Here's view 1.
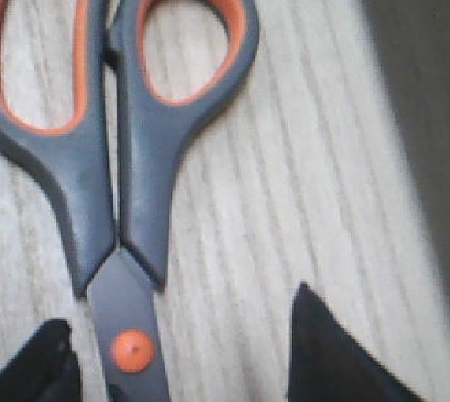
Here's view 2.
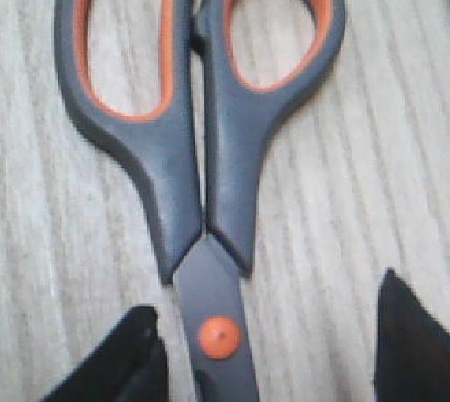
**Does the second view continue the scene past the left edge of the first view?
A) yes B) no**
A) yes

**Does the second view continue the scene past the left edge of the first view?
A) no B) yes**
B) yes

